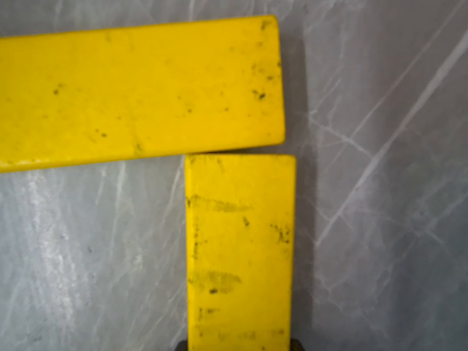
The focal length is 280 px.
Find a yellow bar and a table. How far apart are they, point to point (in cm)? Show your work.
Yellow bar: pixel (240, 253), depth ≈ 7.8 cm
Table: pixel (455, 210), depth ≈ 9.7 cm
Gap across the image ≈ 7.4 cm
Depth gap = 9.7 - 7.8 = 1.9 cm
Straight-line distance = √(gap across the image² + depth gap²) = √(7.4² + 1.9²) = 7.6 cm
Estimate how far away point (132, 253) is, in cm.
9.1
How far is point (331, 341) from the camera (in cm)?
10.1
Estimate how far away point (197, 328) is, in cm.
8.0
